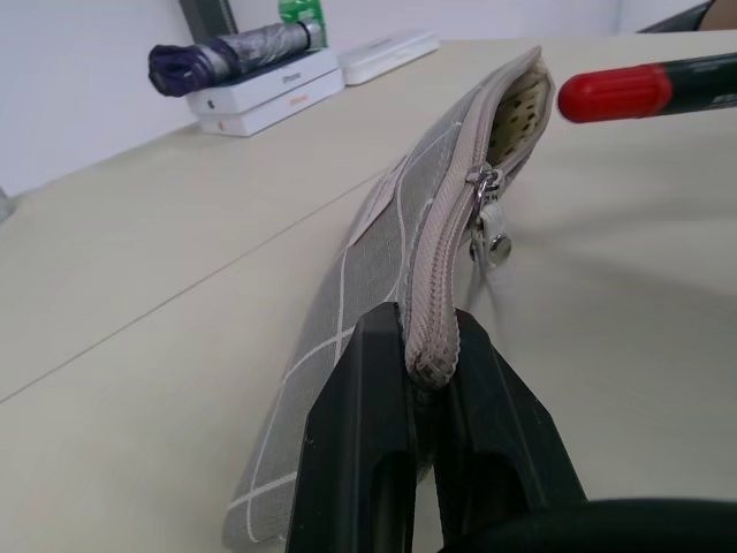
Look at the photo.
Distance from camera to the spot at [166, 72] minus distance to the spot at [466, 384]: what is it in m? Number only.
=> 0.389
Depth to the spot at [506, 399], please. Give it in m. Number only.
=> 0.064
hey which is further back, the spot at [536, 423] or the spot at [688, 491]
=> spot at [688, 491]
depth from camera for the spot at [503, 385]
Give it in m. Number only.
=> 0.065
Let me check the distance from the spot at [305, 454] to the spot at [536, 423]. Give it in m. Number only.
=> 0.032
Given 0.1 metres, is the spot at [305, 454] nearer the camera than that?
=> yes
